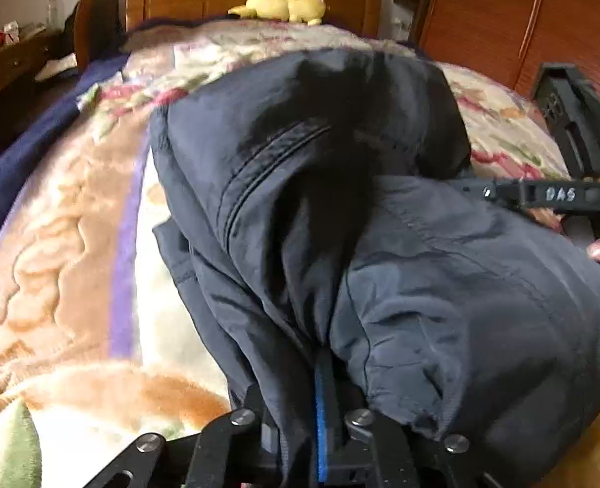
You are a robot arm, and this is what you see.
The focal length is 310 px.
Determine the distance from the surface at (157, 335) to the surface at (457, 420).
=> 14.5 cm
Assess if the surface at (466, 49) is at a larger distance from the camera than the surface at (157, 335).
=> yes
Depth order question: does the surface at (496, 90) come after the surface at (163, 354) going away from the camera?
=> yes
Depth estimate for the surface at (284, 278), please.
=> 11.7 cm
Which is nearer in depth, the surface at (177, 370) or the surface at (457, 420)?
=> the surface at (457, 420)
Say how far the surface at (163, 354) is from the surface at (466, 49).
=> 168.5 cm
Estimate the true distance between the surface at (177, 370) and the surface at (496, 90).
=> 113.0 cm
